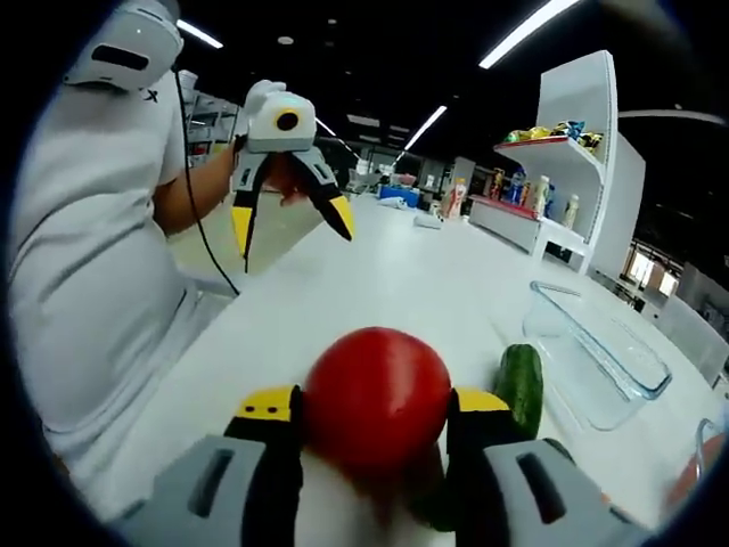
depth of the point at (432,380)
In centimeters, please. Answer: 8.3 centimeters
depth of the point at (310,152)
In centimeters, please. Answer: 24.9 centimeters
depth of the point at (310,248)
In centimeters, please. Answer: 34.3 centimeters
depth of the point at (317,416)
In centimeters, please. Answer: 7.4 centimeters
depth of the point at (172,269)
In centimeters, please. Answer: 20.0 centimeters
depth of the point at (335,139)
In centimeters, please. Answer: 523.9 centimeters
